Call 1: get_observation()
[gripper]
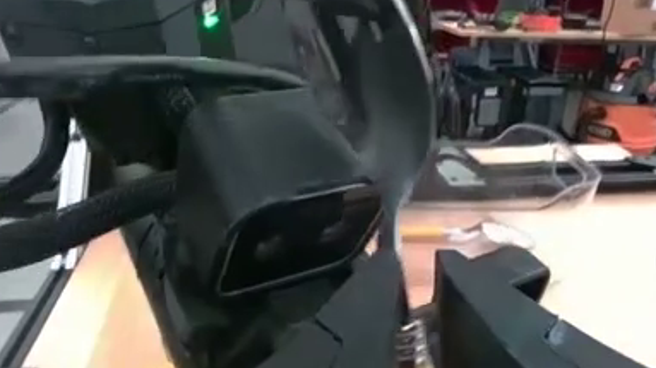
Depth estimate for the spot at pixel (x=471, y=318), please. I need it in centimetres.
8 cm
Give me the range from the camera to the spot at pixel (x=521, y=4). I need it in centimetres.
350 cm
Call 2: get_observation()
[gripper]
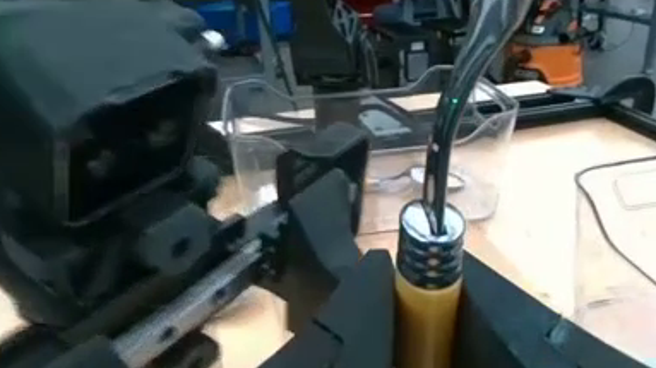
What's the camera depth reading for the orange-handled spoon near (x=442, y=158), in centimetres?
8 cm
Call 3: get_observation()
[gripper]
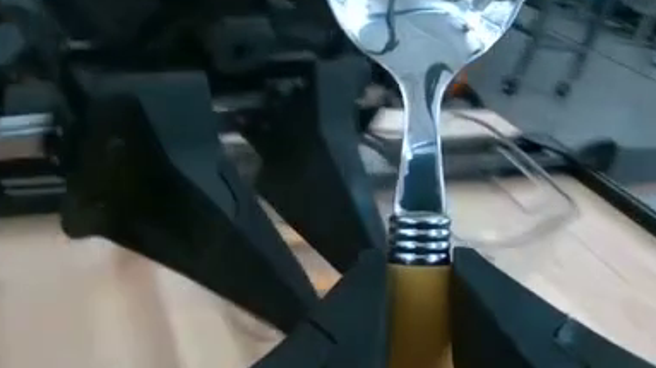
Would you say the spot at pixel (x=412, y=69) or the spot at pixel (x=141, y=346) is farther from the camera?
the spot at pixel (x=141, y=346)
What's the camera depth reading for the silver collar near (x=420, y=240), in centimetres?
9 cm
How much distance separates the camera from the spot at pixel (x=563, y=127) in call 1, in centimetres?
300 cm
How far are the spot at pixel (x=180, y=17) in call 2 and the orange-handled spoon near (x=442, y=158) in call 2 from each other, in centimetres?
10 cm
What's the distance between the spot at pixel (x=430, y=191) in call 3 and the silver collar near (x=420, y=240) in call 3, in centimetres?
1 cm
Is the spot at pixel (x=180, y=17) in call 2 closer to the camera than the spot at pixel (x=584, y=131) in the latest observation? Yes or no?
yes
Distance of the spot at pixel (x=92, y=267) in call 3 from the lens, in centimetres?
39 cm
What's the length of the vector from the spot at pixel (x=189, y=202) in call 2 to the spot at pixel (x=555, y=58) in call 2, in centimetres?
311 cm
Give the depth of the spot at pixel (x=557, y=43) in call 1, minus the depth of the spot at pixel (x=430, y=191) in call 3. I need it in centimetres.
302 cm
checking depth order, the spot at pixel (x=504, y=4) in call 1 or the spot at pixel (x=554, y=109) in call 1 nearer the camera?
the spot at pixel (x=554, y=109) in call 1
